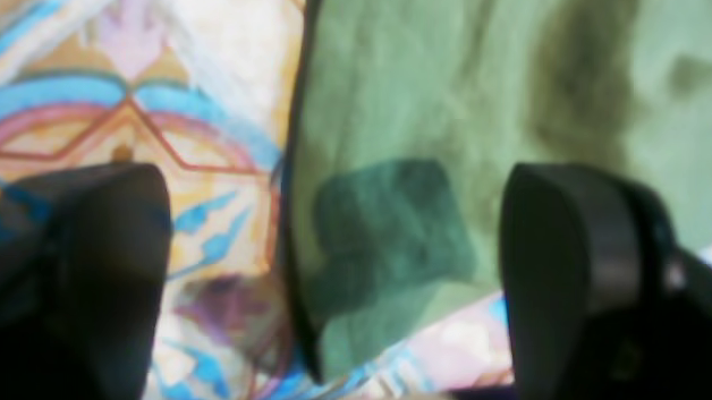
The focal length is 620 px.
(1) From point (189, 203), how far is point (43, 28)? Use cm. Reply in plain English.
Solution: The distance is about 3.8 cm.
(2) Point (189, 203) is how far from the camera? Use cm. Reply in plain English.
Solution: That's 11.8 cm.
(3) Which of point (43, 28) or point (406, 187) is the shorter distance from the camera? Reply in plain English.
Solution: Point (43, 28) is closer.
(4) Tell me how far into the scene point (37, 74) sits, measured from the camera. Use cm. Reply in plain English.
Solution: Around 10.2 cm.
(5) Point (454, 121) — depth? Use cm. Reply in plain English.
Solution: Roughly 13.9 cm from the viewpoint.
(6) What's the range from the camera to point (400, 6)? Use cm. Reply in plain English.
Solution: Approximately 12.6 cm.
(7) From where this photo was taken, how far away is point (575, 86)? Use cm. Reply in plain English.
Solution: Approximately 13.7 cm.
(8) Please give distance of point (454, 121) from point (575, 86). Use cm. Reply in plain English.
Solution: roughly 2.7 cm
